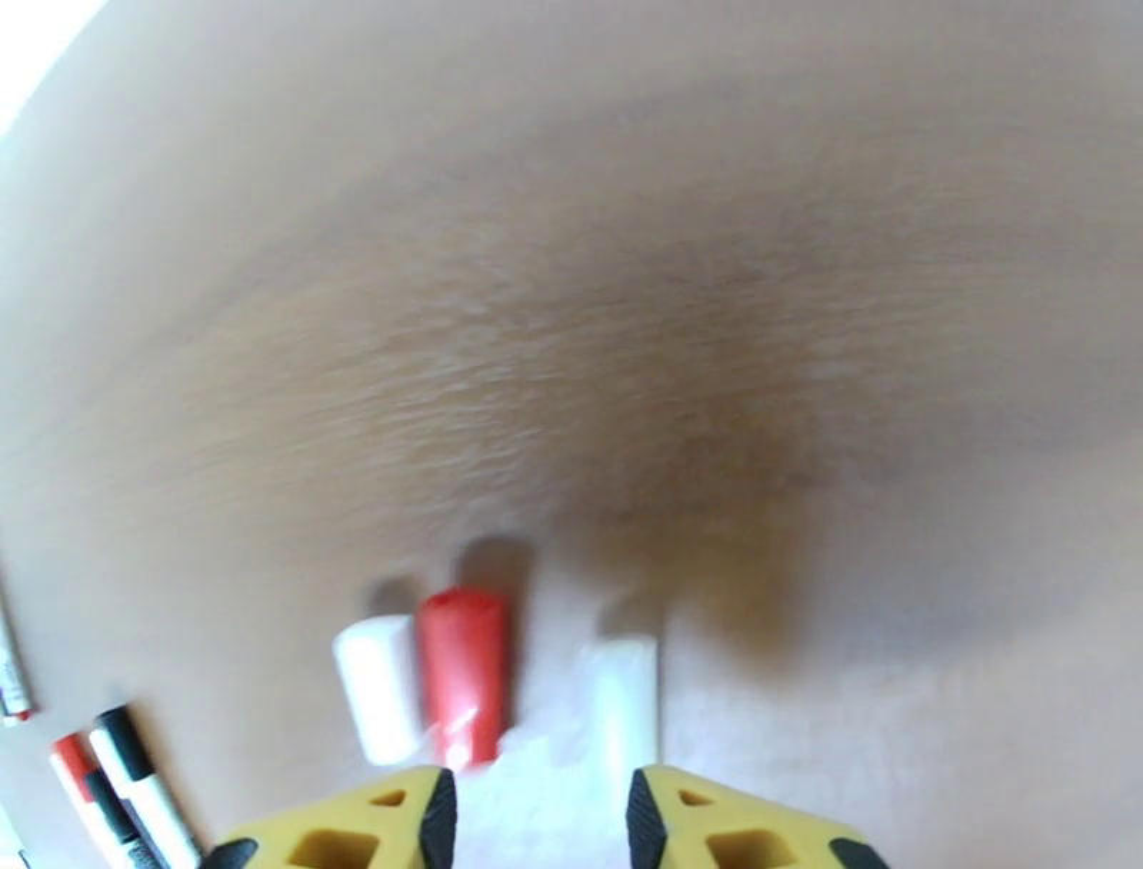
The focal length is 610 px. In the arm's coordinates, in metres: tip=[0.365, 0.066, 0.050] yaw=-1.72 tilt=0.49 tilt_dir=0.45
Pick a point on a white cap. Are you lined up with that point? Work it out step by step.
White cap: pixel (375, 649)
Spot straight below the gripper: (611, 701)
Error right in the picture ≈ -0.053 m
Error up in the picture ≈ 0.007 m
Picture right, in the arm's axes = (cos(yaw), sin(yaw)) = (cos(-1.72), sin(-1.72)) = (-0.149, -0.989)
Picture up, in the arm's axes = (-sin(yaw), cos(yaw)) = (0.989, -0.149)
Move = error right × picture right + error up × picture up = -0.053 × (-0.149, -0.989) + 0.007 × (0.989, -0.149) = (0.015, 0.051) m
Goal = tip + move = (0.365, 0.066) + (0.015, 0.051) = (0.380, 0.117) m
Distance to move = √(0.015² + 0.051²) = 0.053 m
Lined up (within 0.02 m)? 0.053 ≥ 0.02, so no
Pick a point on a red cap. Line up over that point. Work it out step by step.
Red cap: pixel (462, 622)
Spot straight below the gripper: (611, 701)
Error right in the picture ≈ -0.030 m
Error up in the picture ≈ 0.018 m
Picture right, in the arm's axes = (cos(yaw), sin(yaw)) = (cos(-1.72), sin(-1.72)) = (-0.149, -0.989)
Picture up, in the arm's axes = (-sin(yaw), cos(yaw)) = (0.989, -0.149)
Move = error right × picture right + error up × picture up = -0.030 × (-0.149, -0.989) + 0.018 × (0.989, -0.149) = (0.022, 0.027) m
Goal = tip + move = (0.365, 0.066) + (0.022, 0.027) = (0.387, 0.093) m
Distance to move = √(0.022² + 0.027²) = 0.035 m
Already lined up (within 0.02 m)? 0.035 ≥ 0.02, so no
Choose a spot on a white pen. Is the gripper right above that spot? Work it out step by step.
White pen: pixel (116, 743)
Spot straight below the gripper: (611, 701)
Error right in the picture ≈ -0.203 m
Error up in the picture ≈ -0.068 m
Picture right, in the arm's axes = (cos(yaw), sin(yaw)) = (cos(-1.72), sin(-1.72)) = (-0.149, -0.989)
Picture up, in the arm's axes = (-sin(yaw), cos(yaw)) = (0.989, -0.149)
Move = error right × picture right + error up × picture up = -0.203 × (-0.149, -0.989) + (-0.068) × (0.989, -0.149) = (-0.037, 0.211) m
Goal = tip + move = (0.365, 0.066) + (-0.037, 0.211) = (0.328, 0.277) m
Distance to move = √((-0.037)² + 0.211²) = 0.214 m
Lined up (within 0.02 m)? 0.214 ≥ 0.02, so no
